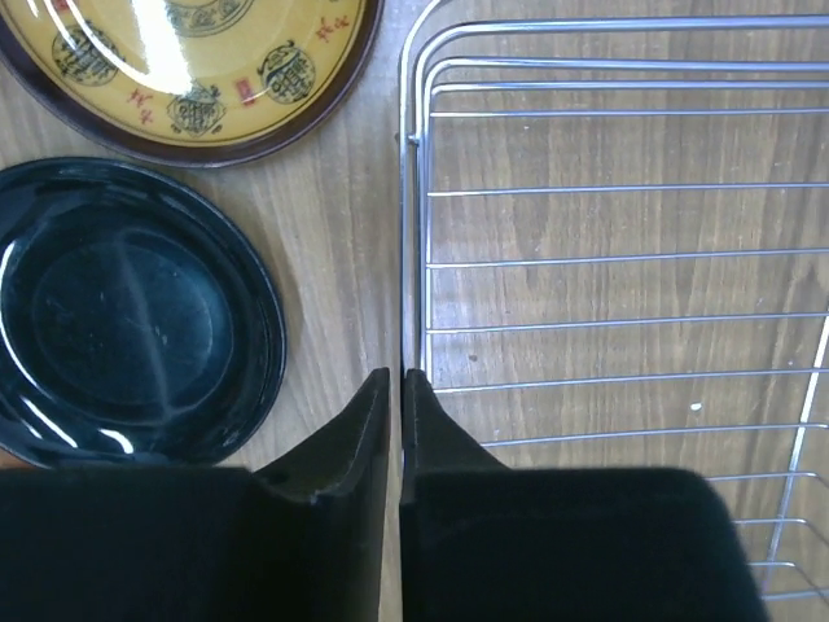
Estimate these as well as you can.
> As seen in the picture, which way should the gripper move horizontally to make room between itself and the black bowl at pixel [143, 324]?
right
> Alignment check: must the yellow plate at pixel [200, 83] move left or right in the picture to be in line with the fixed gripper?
right
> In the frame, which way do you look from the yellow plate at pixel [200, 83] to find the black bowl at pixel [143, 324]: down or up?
down
